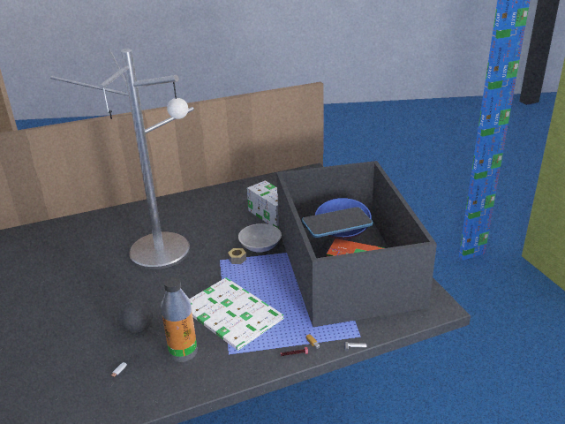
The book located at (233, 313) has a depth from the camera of 1.3m.
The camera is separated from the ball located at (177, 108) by 1.3m.
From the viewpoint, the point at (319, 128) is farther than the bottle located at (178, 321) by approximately 0.7m.
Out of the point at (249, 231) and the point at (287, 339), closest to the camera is the point at (287, 339).
